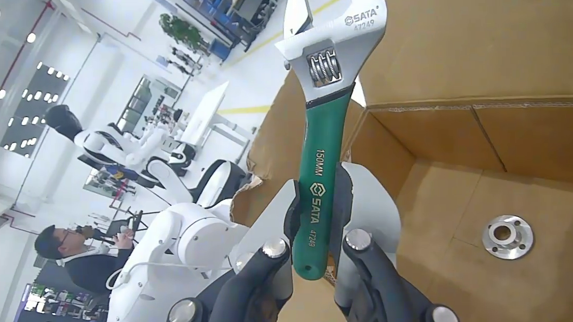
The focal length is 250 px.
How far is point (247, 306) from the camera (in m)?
0.070
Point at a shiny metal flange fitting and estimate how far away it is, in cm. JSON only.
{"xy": [507, 236], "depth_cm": 30.5}
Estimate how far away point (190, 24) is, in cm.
476.2
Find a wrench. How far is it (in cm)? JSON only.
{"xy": [327, 56], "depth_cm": 11.1}
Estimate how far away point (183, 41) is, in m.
5.034
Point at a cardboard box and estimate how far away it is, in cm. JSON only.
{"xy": [512, 80], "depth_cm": 19.3}
